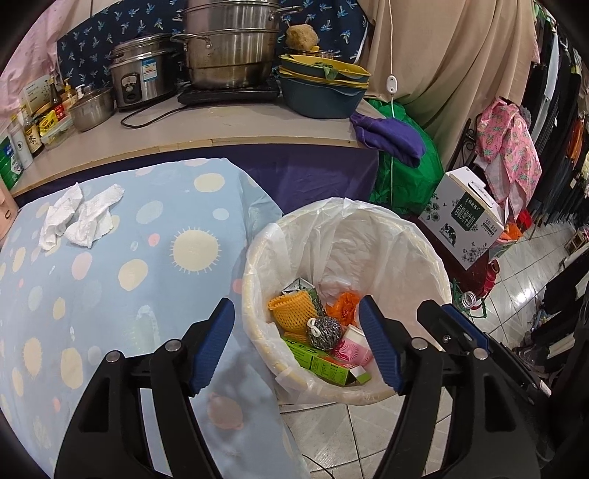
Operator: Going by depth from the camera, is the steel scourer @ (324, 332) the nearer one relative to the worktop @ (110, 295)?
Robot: No.
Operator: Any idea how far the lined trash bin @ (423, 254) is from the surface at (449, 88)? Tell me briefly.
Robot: roughly 885 mm
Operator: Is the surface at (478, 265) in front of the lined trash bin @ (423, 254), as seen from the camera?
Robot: No.
